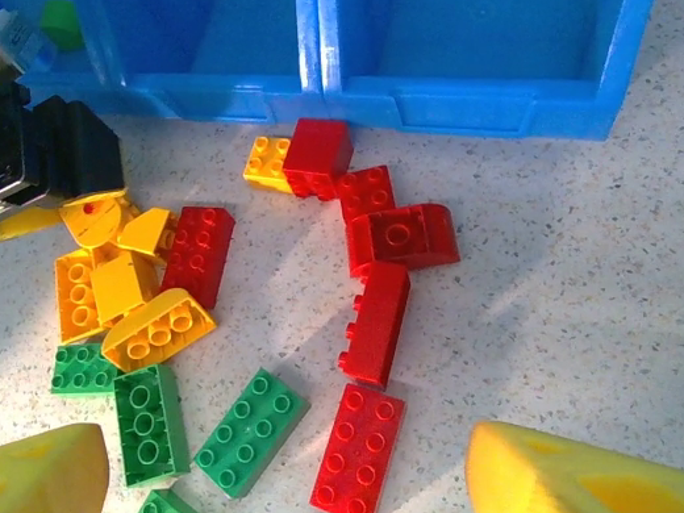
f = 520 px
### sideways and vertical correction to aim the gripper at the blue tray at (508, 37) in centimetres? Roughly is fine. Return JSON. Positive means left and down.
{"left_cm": -15, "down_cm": -5}

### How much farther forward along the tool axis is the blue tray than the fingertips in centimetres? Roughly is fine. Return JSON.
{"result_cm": 30}

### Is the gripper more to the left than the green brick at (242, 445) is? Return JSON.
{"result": false}

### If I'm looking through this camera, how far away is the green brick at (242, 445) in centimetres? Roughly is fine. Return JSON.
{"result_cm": 27}

